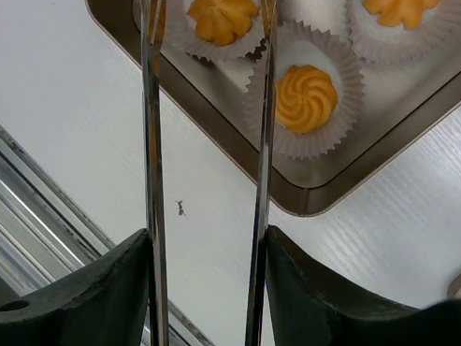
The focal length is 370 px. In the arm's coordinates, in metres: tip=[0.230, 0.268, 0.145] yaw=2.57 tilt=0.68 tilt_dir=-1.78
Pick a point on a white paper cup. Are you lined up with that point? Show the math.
White paper cup: at (301, 46)
Where the gripper would land if lowered straight down: (261, 172)
Offset right in the image ≈ 0.027 m
Offset up in the image ≈ 0.083 m
Image right, in the arm's axes = (cos(yaw), sin(yaw)) = (cos(2.57), sin(2.57)) = (-0.841, 0.541)
Image up, in the arm's axes = (-sin(yaw), cos(yaw)) = (-0.541, -0.841)
Move = offset right · image right + offset up · image up = 0.027 · (-0.841, 0.541) + 0.083 · (-0.541, -0.841) = (-0.068, -0.055) m
Target = tip + move = (0.230, 0.268) + (-0.068, -0.055) = (0.162, 0.213) m
Distance to move = √((-0.068)² + (-0.055)²) = 0.087 m
Lined up (within 0.02 m)? 0.087 ≥ 0.02, so no
